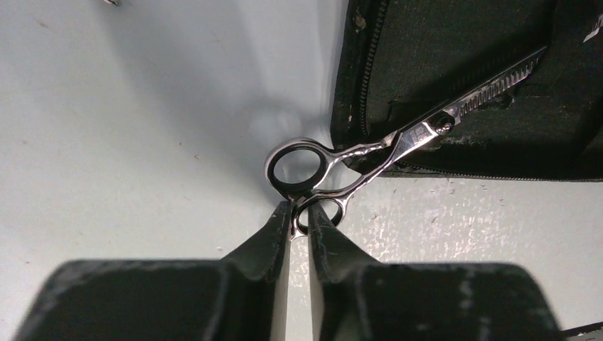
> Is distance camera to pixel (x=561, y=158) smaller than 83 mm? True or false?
False.
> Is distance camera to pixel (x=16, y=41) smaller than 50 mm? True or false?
False.
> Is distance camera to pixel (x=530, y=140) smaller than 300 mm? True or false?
True.
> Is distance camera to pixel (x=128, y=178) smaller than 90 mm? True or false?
False.
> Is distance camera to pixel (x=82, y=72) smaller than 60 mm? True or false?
False.
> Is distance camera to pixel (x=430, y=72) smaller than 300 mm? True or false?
True.
